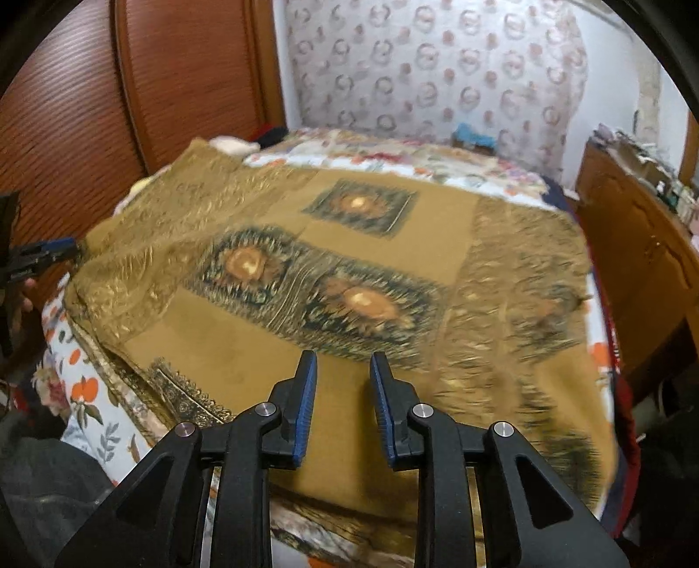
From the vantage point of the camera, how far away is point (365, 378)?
13.7 cm

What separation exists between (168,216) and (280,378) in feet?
0.88

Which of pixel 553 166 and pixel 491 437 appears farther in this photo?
pixel 553 166

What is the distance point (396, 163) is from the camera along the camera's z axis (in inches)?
41.23

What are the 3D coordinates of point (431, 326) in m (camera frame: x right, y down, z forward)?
(0.054, 0.022, 0.157)

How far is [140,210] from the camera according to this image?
0.30m

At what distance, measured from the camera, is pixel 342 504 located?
0.306ft

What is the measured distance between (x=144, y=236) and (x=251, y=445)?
12.18 inches

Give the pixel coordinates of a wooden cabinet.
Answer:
(642, 262)

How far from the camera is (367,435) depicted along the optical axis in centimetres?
11.5

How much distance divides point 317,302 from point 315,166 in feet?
0.73

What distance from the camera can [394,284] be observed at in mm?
180

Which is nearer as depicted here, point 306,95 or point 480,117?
point 480,117

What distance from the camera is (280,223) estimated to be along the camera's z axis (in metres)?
0.24

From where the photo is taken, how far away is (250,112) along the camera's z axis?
1085 millimetres

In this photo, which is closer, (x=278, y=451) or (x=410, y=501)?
(x=278, y=451)

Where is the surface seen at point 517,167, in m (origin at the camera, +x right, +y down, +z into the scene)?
(0.885, -0.615, 1.047)

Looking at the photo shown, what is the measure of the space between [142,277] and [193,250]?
63mm
